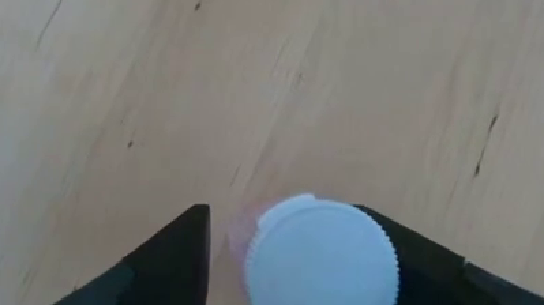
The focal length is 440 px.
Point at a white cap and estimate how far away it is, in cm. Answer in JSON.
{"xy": [322, 267], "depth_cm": 7.4}
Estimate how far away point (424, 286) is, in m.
0.074
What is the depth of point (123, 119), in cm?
13.1
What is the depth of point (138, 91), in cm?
13.2
